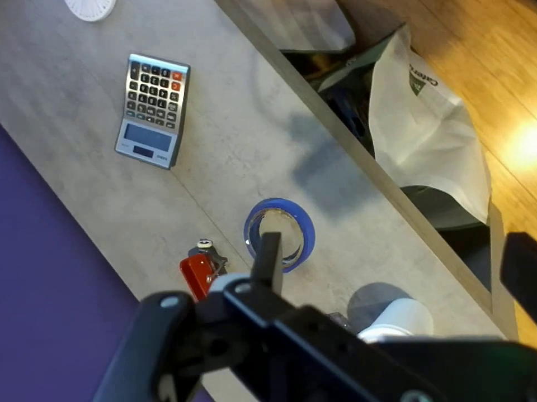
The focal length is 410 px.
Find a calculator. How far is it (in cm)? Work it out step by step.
Position in the image: (156, 81)
Edge pixels: (145, 161), (161, 59)
Apparent span = √((161 − 145)² + (161 − 59)²) = 103 px
Actual span ≈ 14.3 cm
Depth = focal length × actual span ÷ apparent span = 410 × 14.3 ÷ 103 = 56.9 cm
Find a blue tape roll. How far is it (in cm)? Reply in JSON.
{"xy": [281, 204], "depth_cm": 52.7}
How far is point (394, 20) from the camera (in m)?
1.17
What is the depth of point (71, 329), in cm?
59.2
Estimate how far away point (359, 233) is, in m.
0.51
